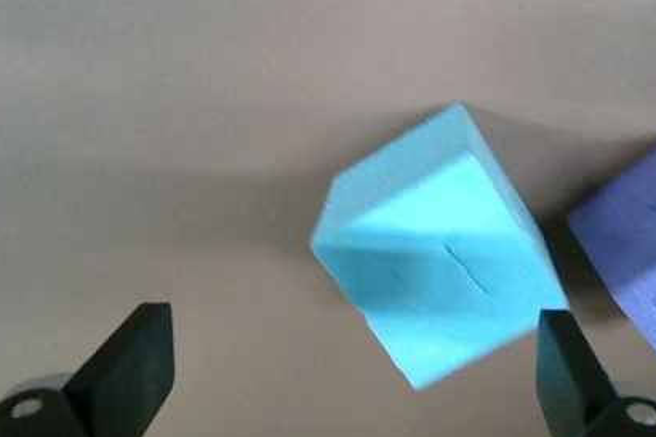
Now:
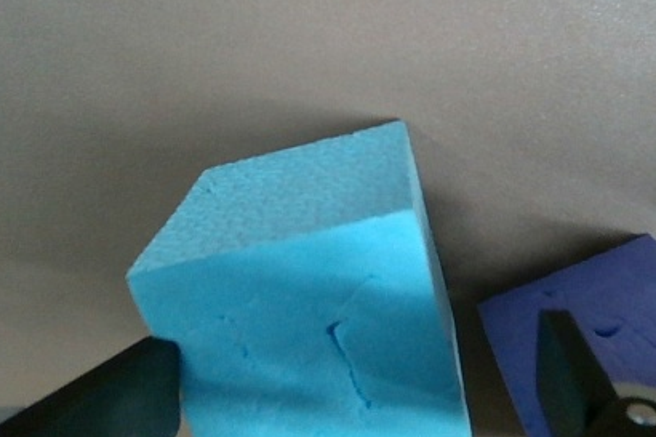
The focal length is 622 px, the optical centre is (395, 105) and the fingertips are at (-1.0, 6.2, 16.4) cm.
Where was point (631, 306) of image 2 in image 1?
out of view
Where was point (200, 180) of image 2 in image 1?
[333, 184]
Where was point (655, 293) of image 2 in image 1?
out of view
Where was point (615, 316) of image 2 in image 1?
out of view
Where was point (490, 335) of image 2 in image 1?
[577, 233]
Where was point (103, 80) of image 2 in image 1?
[256, 136]
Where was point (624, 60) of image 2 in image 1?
[617, 8]
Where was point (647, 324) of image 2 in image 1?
out of view
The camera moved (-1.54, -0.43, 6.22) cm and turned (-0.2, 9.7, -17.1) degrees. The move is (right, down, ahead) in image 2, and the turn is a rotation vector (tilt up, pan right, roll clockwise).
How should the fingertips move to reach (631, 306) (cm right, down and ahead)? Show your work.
Match in image 1: out of view, so can't triangulate
Estimated depth ≈ 16.3 cm
Right of the camera = (x − centre x) × depth ÷ focal length = (631 − 395) × 16.3 ÷ 622 = 6.2 cm
Down from the camera = (y − centre y) × depth ÷ focal length = (306 − 105) × 16.3 ÷ 622 = 5.3 cm
Offset = (right, down, depth) − fingertips = (6.2, 5.3, 16.3) − (-1.0, 6.2, 16.4) = (7.2, -0.9, -0.1) cm
Is that point where the fingertips would close? no
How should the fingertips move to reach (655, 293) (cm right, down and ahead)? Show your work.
Match in image 1: out of view, so can't triangulate
Estimated depth ≈ 16.4 cm
Right of the camera = (x − centre x) × depth ÷ focal length = (655 − 395) × 16.4 ÷ 622 = 6.9 cm
Down from the camera = (y − centre y) × depth ÷ focal length = (293 − 105) × 16.4 ÷ 622 = 5.0 cm
Offset = (right, down, depth) − fingertips = (6.9, 5.0, 16.4) − (-1.0, 6.2, 16.4) = (7.9, -1.2, 0.0) cm
Is that point where the fingertips would close? no
